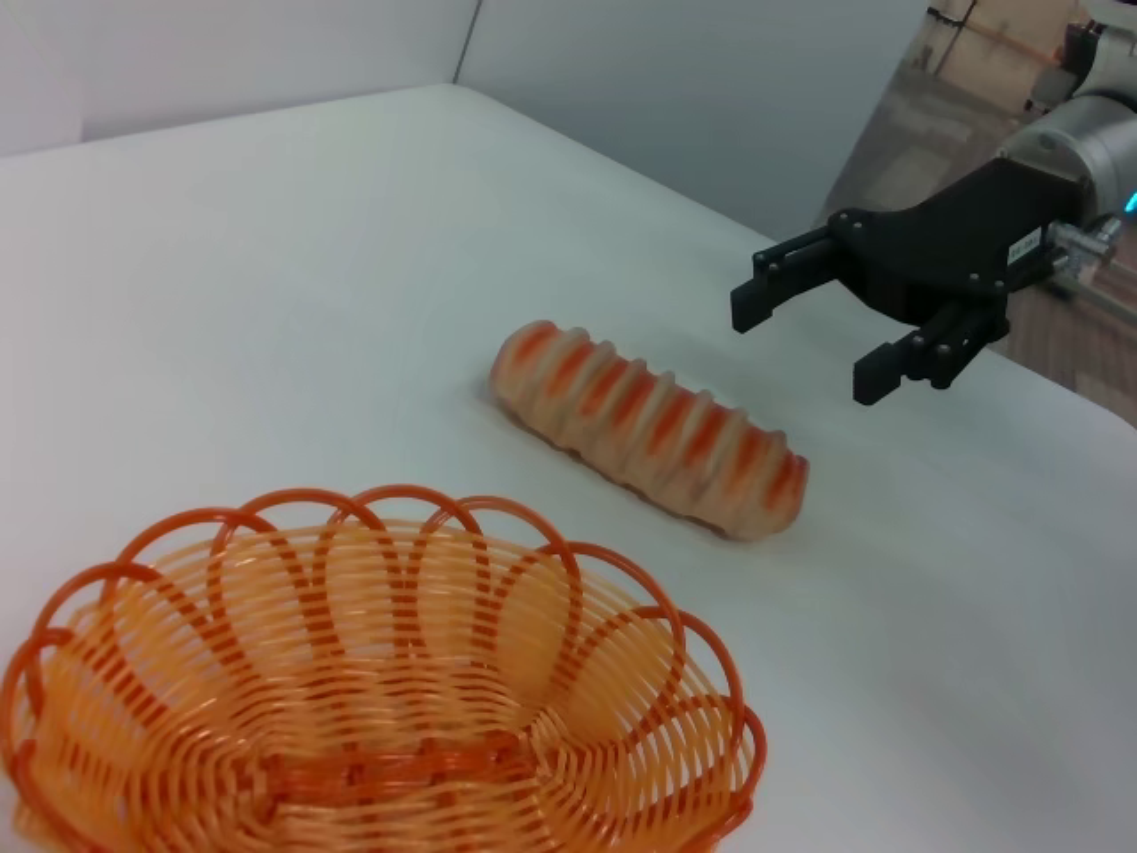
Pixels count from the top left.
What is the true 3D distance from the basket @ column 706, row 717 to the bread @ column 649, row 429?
15 cm.
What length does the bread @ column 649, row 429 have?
14 cm.
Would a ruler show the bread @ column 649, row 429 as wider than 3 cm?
Yep.
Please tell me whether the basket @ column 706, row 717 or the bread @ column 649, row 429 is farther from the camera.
The bread.
